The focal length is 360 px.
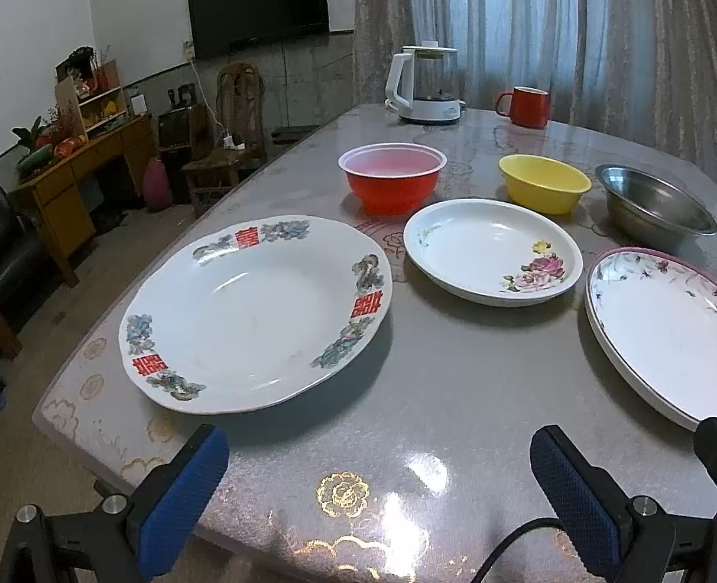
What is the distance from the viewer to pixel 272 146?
88.99 inches

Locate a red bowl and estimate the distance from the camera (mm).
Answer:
(391, 185), 342 mm

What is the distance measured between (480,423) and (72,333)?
6.948 feet

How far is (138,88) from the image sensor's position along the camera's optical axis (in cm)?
221.4

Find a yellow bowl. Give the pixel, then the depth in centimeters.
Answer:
(544, 191), 34.3 centimeters

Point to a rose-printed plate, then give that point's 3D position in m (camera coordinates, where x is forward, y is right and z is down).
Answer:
(490, 252), at (0.307, 0.117, -0.036)

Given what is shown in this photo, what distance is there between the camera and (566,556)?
0.121 m

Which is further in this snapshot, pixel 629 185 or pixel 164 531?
pixel 629 185

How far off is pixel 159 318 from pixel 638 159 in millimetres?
881

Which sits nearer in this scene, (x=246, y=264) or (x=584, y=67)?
(x=246, y=264)

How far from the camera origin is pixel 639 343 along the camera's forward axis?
0.213 metres

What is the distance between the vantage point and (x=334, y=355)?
19.4cm

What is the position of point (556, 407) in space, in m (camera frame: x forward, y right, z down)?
(0.190, 0.120, 0.069)

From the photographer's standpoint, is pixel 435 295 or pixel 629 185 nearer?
pixel 435 295

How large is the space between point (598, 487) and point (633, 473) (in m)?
0.142

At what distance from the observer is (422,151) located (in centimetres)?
40.1

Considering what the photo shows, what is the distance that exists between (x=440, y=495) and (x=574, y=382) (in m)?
0.117

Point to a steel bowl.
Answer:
(654,208)

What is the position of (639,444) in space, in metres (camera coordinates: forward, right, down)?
(0.158, 0.172, 0.091)

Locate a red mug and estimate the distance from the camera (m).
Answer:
[524, 106], 0.664 m

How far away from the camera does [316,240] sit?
29.5 centimetres

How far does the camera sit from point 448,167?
0.492 metres

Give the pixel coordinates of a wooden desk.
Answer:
(68, 184)
